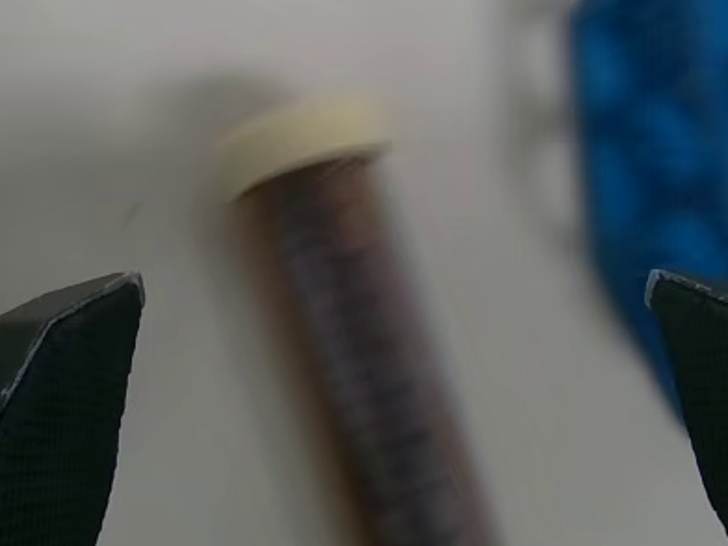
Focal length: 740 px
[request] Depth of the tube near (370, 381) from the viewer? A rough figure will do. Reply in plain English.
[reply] In this image, the depth of the tube near (370, 381) is roughly 15cm.
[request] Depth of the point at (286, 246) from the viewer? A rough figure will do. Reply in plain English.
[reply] In this image, the depth of the point at (286, 246) is roughly 15cm.
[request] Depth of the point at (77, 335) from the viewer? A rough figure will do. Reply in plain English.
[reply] In this image, the depth of the point at (77, 335) is roughly 8cm.
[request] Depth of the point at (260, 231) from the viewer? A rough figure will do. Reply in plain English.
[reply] In this image, the depth of the point at (260, 231) is roughly 15cm.
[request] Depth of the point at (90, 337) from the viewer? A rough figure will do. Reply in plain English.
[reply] In this image, the depth of the point at (90, 337) is roughly 8cm.
